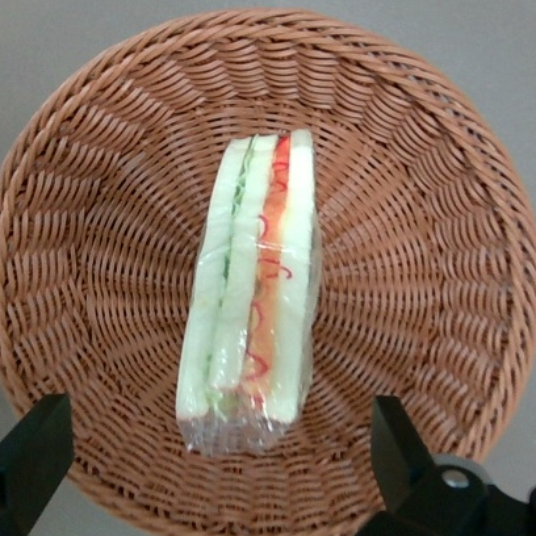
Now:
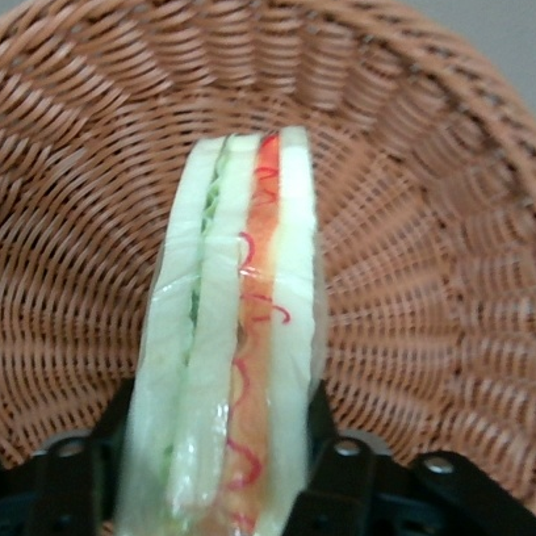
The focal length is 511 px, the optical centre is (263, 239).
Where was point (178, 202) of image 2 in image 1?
[215, 192]
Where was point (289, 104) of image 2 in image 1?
[295, 106]
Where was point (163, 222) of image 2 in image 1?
[205, 204]
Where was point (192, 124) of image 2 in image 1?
[222, 128]
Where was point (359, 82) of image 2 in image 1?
[345, 89]
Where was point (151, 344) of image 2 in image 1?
[199, 288]
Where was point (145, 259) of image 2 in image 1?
[193, 232]
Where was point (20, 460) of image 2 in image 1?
[113, 384]
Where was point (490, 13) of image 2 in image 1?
[458, 18]
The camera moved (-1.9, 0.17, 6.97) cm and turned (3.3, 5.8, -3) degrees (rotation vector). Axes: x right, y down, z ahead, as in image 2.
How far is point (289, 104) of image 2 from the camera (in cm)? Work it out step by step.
Same point in image 1: (295, 106)
Lens distortion: small
Without the rotation = (295, 106) rotated by (-3.3, -5.8, 3) degrees = (249, 138)
Disparity in x = 249 - 289 = -40 px
Pixels from centre = 249 - 263 = -14 px
Depth = (focal length * move right - pixels from centre * move ahead) / disparity = (511 * (-1.9) - (-14) * 6.97) / (-40) = (-970.9 - (-97.58)) / (-40) = -873.32 / (-40) = 21.8 cm
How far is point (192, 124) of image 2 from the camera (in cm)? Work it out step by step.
Same point in image 1: (222, 128)
Lens distortion: small
Without the rotation = (222, 128) rotated by (-3.3, -5.8, 3) degrees = (175, 154)
Disparity in y = 154 - 124 = 30 px
Pixels from centre = 154 - 239 = -85 px
Depth = (focal length * move down - pixels from centre * move ahead) / disparity = (511 * 0.17 - (-85) * 6.97) / 30 = (86.87 - (-592.45)) / 30 = 679.32 / 30 = 22.6 cm
